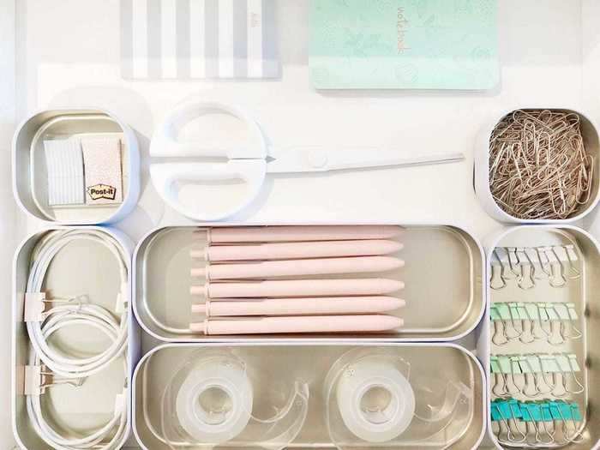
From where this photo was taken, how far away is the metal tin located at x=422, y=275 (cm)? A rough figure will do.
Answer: About 61 centimetres.
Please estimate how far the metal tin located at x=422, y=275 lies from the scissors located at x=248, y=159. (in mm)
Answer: About 143 millimetres.
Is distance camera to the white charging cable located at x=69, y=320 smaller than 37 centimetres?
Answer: Nope.
